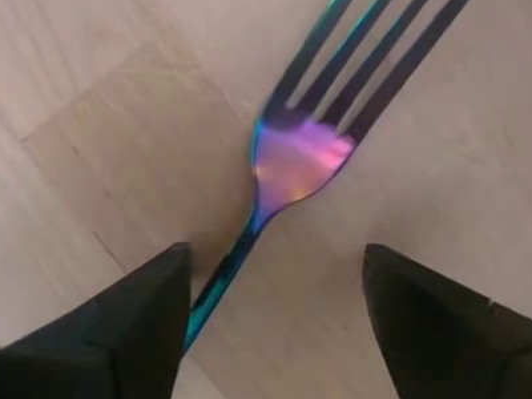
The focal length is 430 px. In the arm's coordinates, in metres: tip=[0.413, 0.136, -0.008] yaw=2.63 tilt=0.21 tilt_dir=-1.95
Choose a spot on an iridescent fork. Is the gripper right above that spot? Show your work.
Iridescent fork: at (301, 154)
Spot straight below the gripper: (280, 265)
Gap right in the image ≈ 0.004 m
Gap up in the image ≈ 0.028 m
Image right, in the arm's axes = (cos(yaw), sin(yaw)) = (cos(2.63), sin(2.63)) = (-0.872, 0.490)
Image up, in the arm's axes = (-sin(yaw), cos(yaw)) = (-0.490, -0.872)
Move = gap right * image right + gap up * image up = 0.004 * (-0.872, 0.490) + 0.028 * (-0.490, -0.872) = (-0.017, -0.022) m
Target = tip + move = (0.413, 0.136) + (-0.017, -0.022) = (0.396, 0.114) m
Distance to move = sqrt((-0.017)^2 + (-0.022)^2) = 0.028 m
Lined up (within 0.02 m)? 0.028 >= 0.02, so no
